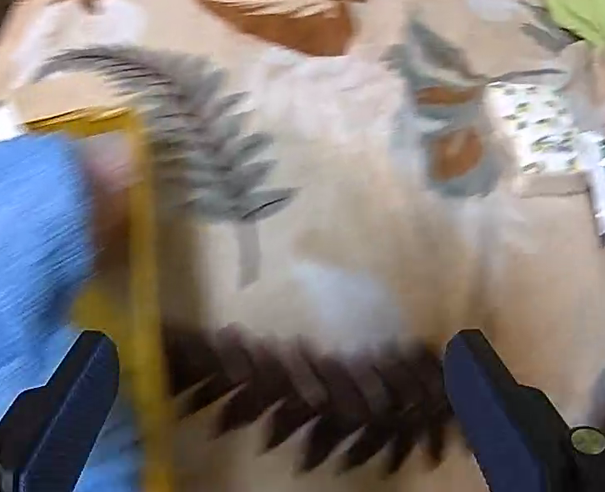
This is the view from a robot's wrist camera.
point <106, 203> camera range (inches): 7.8
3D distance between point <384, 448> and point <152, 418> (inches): 3.9
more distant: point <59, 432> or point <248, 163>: point <248, 163>
